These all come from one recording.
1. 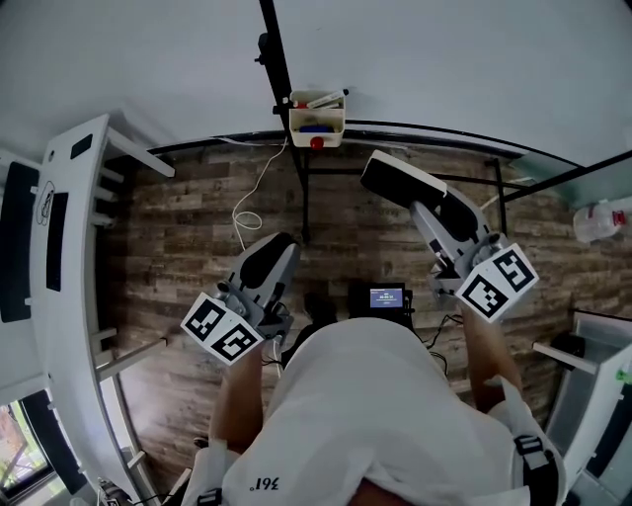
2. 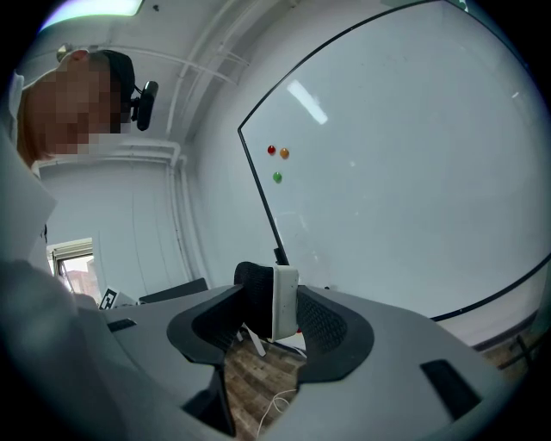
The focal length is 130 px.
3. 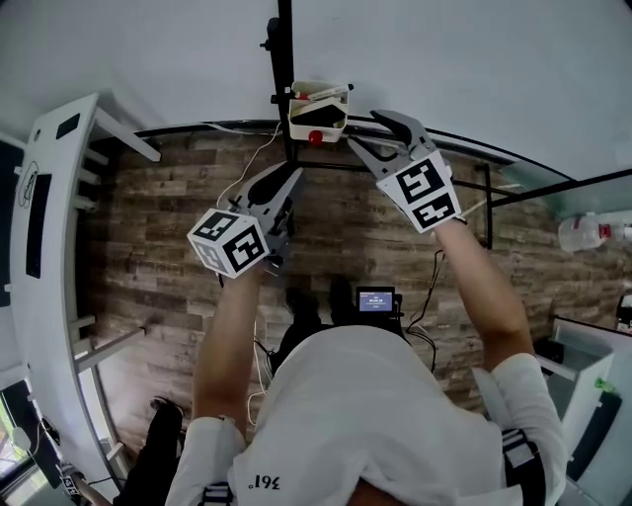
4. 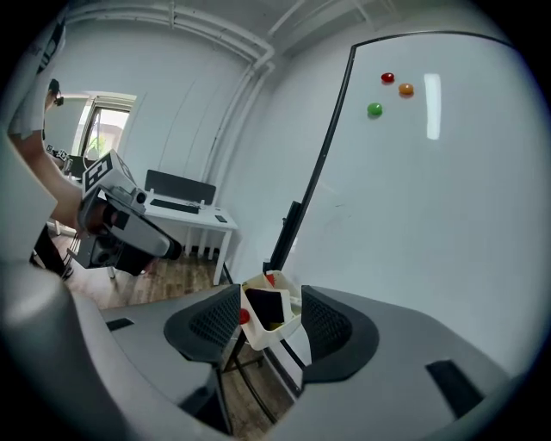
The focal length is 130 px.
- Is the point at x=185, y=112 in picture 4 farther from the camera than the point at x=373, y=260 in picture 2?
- yep
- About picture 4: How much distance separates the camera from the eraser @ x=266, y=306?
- 0.20m
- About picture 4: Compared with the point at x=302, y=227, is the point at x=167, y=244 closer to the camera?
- yep
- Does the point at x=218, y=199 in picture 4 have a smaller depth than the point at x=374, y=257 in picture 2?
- nope
